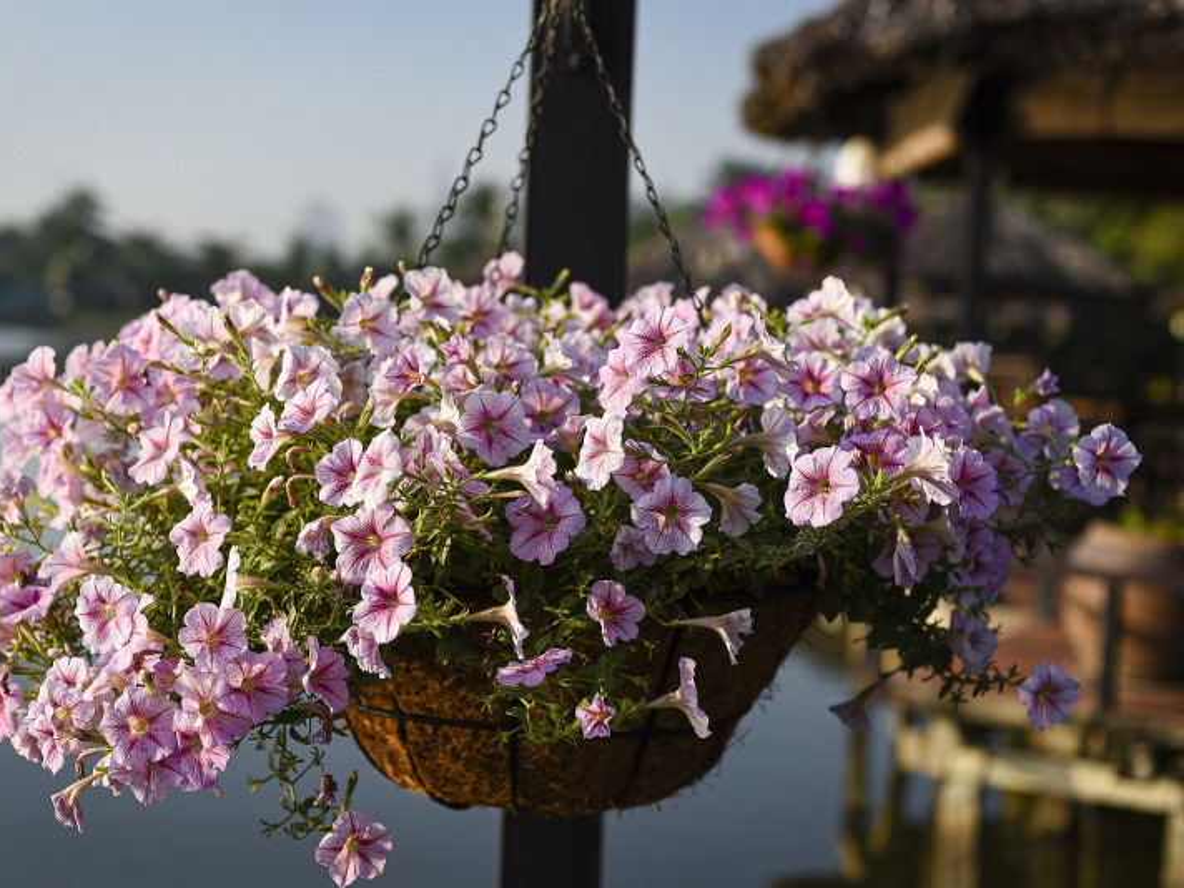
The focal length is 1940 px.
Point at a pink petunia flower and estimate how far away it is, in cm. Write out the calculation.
Position in the image: (670, 516)
Opposite edges: (666, 554), (675, 476)
Apparent size = √((675 − 666)² + (554 − 476)²) = 79 px
Physical size ≈ 5.5 cm
Depth = focal length × physical size ÷ apparent size = 1940 × 5.5 ÷ 79 = 135.1 cm
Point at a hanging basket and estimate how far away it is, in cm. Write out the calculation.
Position in the image: (582, 774)
Opposite edges: (370, 757), (772, 680)
Apparent size = √((772 − 370)² + (757 − 680)²) = 409 px
Physical size ≈ 30.3 cm
Depth = focal length × physical size ÷ apparent size = 1940 × 30.3 ÷ 409 = 143.7 cm
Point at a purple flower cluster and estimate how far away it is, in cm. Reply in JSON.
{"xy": [443, 503], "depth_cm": 134.8}
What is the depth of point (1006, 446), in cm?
145.8
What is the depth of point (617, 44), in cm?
159.2
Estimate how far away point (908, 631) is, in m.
1.485
